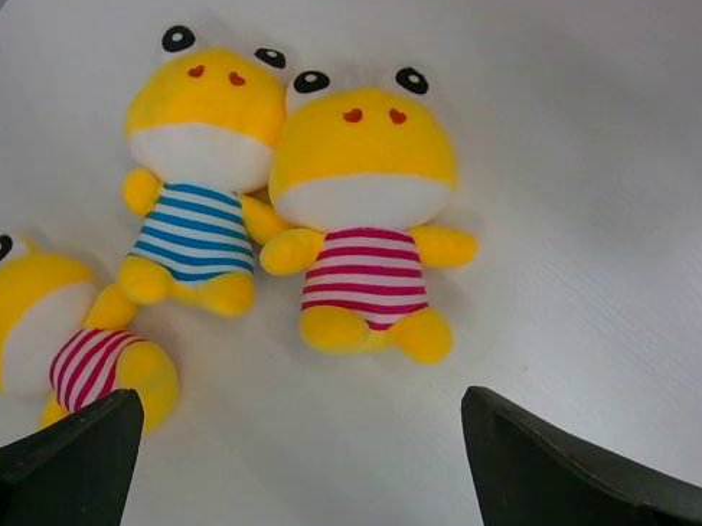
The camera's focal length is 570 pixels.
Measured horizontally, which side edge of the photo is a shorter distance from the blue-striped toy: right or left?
Left.
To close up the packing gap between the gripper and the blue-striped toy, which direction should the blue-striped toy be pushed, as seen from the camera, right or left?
Right.
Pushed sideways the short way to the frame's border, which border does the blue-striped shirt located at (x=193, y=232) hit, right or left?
Left.
